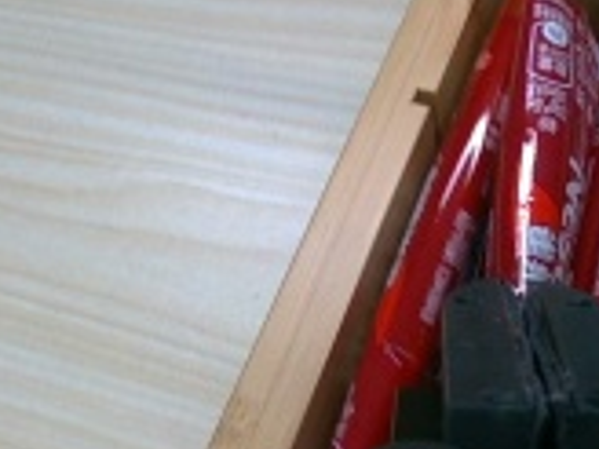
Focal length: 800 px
What's nearer the camera in this picture, point (x=352, y=381) or point (x=188, y=428)?
point (x=352, y=381)

depth of point (x=188, y=217)
9.3 inches

For this image, determine the depth of point (x=553, y=133).
5.1 inches

What's the distance between point (x=158, y=421) and point (x=407, y=217)?
3.9 inches

How far away does point (x=71, y=114) sit from the point where this was shot?
10.6 inches

How far is point (x=407, y=217) from where the picture was taken?
5.3 inches

Tell me if point (x=158, y=421) is nearer to the camera than 17 inches. (Y/N)
Y

